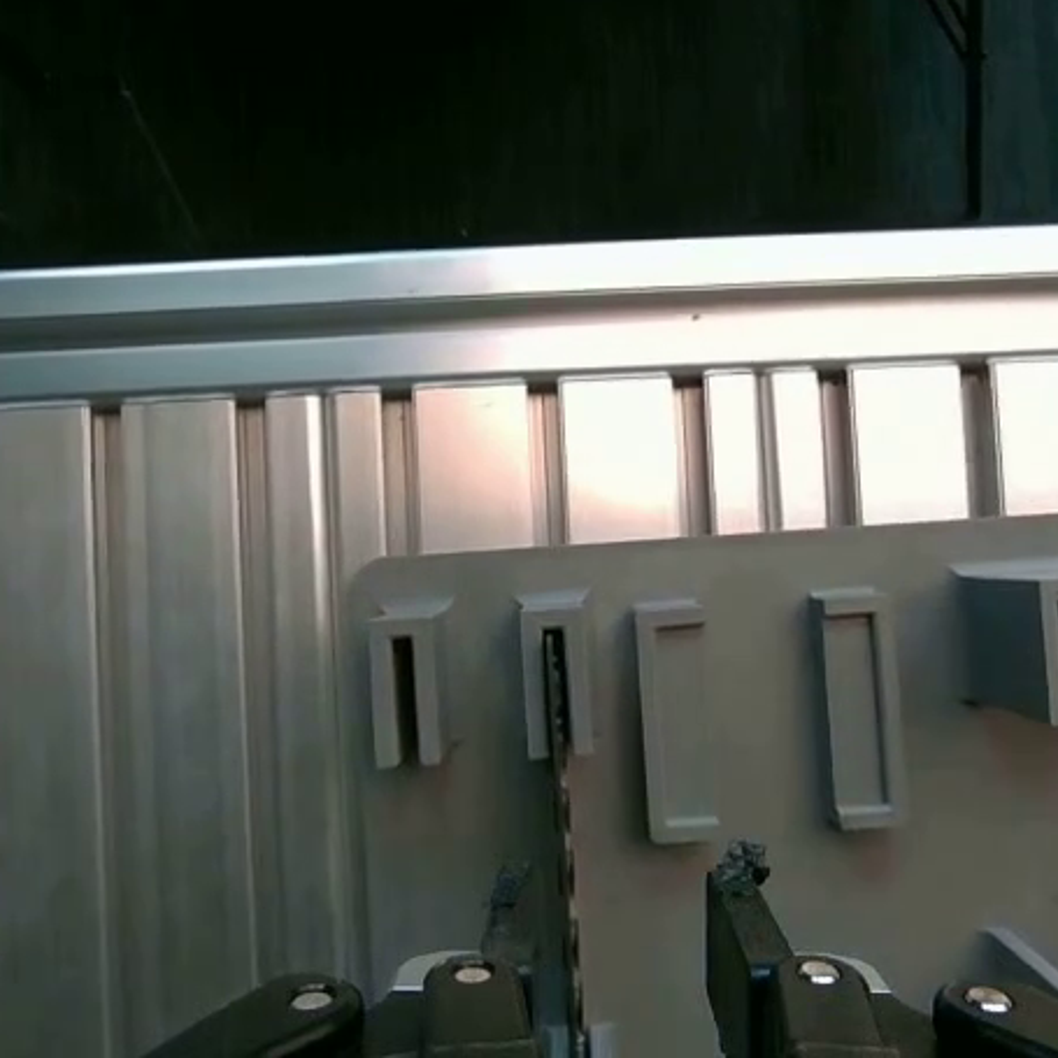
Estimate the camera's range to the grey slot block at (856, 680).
About 23.3cm.
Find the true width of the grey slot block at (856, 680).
About 2.0cm.
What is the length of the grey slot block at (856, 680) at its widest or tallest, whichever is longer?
About 6.0cm.
